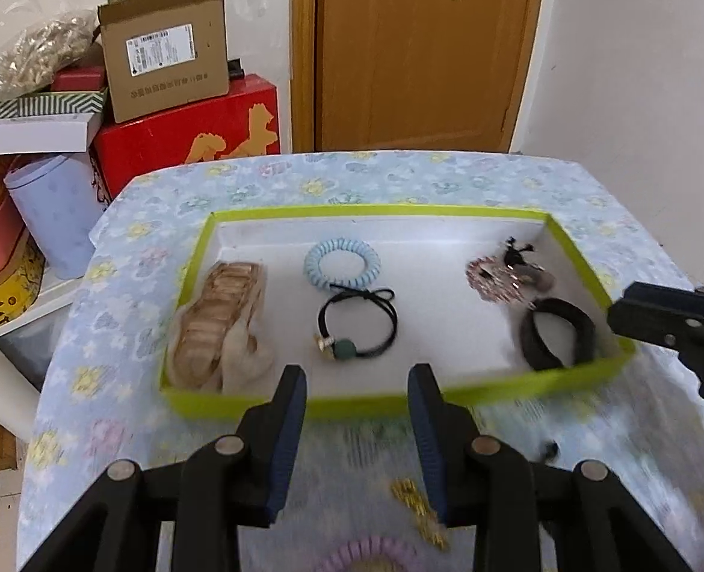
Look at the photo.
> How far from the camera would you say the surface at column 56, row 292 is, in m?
0.580 m
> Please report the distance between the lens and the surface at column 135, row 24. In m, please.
0.456 m
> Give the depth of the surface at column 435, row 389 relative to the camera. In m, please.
0.103 m
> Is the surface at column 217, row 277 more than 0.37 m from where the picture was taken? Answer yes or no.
No
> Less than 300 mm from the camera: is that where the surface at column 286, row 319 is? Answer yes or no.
Yes
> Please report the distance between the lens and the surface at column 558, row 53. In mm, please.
1033 mm
